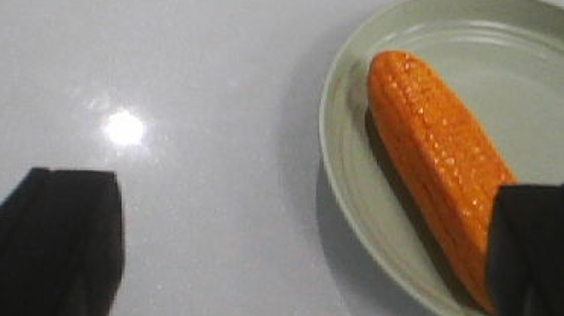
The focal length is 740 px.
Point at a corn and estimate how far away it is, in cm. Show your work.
Pixel: (434, 149)
Edge pixels: (401, 202), (497, 149)
Apparent size = √((497 - 401)² + (202 - 149)²) = 110 px
Physical size ≈ 5.2 cm
Distance = focal length · physical size / apparent size = 740 · 5.2 / 110 = 35.0 cm
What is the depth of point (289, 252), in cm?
33.3
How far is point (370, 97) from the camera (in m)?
0.360
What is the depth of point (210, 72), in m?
0.383
